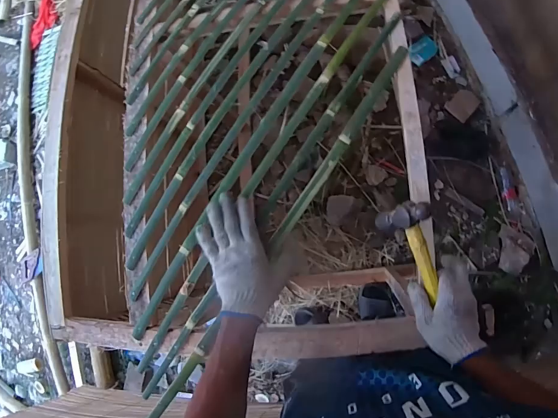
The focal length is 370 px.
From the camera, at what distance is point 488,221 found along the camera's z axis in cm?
121.7

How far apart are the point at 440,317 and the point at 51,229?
28.77 inches

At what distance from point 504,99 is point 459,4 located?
399 mm

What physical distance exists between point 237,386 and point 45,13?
2.286m

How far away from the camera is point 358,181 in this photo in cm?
134.3

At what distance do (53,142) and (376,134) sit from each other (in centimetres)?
109.3

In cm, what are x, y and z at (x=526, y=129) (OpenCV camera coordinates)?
(83.3, -25.6, 103.8)

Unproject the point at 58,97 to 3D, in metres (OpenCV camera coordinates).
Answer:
(-0.497, -0.235, 0.698)

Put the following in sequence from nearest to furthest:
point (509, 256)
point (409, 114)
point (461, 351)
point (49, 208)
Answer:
1. point (461, 351)
2. point (409, 114)
3. point (49, 208)
4. point (509, 256)

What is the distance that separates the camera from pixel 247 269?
0.540m

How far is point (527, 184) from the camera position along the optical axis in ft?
3.744

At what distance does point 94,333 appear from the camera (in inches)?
25.03

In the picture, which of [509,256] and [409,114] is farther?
[509,256]

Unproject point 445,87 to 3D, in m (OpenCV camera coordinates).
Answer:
(0.657, -0.476, 1.313)

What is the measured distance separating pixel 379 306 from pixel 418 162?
909mm

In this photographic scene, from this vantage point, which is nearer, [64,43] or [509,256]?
[64,43]

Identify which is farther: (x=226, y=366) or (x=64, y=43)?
(x=64, y=43)

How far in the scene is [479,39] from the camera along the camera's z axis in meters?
1.085

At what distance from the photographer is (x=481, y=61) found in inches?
44.98

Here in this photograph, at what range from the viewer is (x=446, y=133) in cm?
132.3

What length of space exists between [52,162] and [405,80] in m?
0.721

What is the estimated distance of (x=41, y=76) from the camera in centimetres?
163.2

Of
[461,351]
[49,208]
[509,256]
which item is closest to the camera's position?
[461,351]
